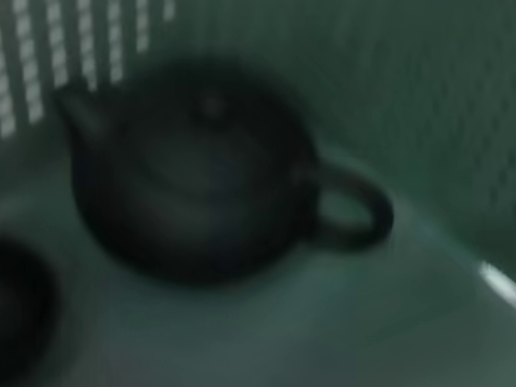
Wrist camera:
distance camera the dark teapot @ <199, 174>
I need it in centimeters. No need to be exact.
34 cm

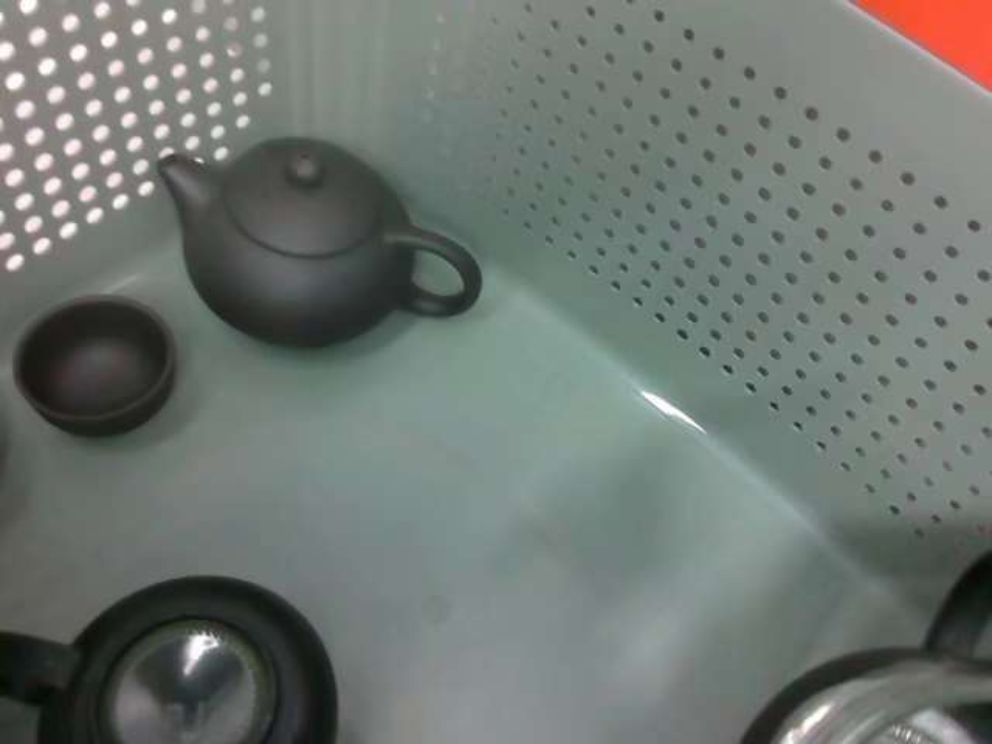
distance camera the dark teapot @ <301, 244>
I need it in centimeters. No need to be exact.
32 cm

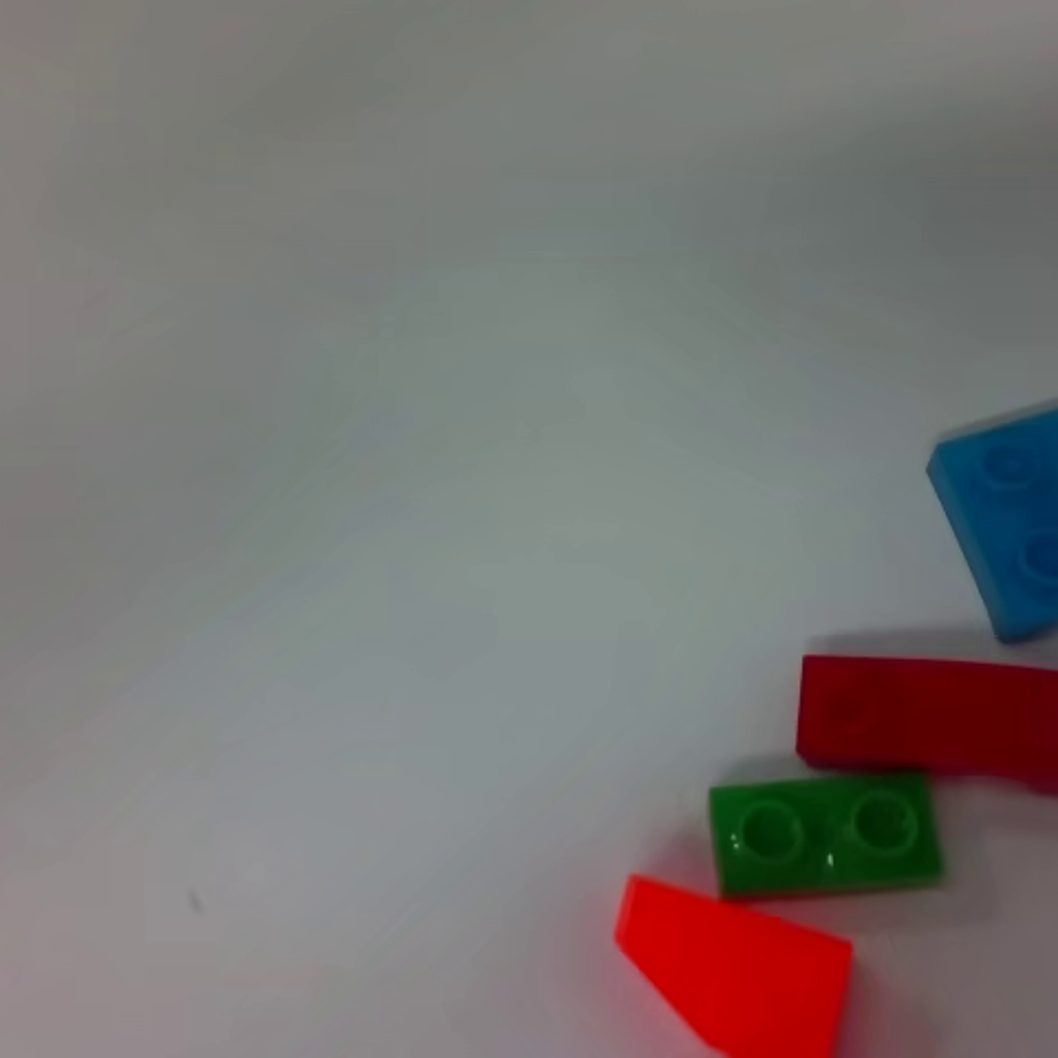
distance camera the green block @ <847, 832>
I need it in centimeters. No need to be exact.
19 cm

